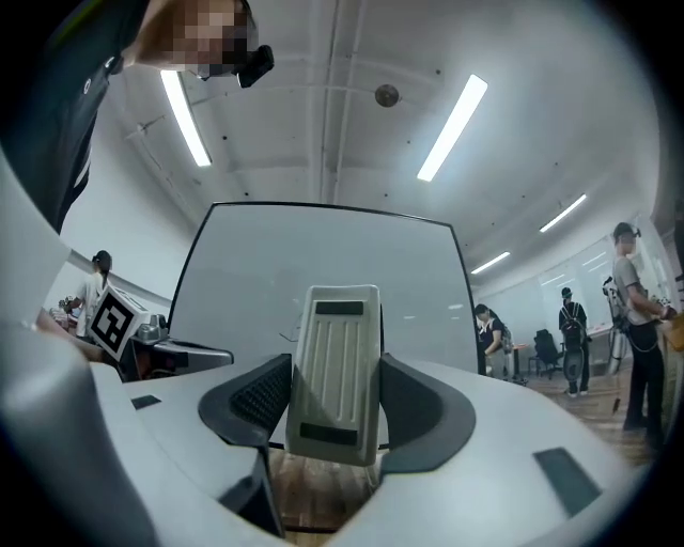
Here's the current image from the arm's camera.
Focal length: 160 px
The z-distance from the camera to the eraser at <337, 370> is 0.09 m.
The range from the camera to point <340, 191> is 2.65 m.
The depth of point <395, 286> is 0.58 m.
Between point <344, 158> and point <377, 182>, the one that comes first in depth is point <344, 158>.
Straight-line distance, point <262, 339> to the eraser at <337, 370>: 0.46 m.
